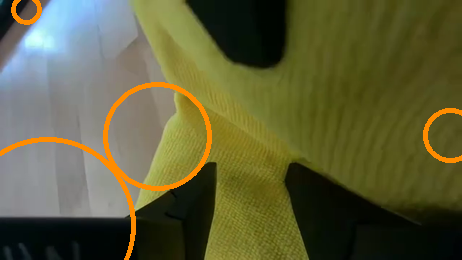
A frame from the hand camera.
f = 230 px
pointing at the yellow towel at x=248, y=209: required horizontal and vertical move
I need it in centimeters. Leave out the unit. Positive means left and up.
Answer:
[0.2, -2.0]
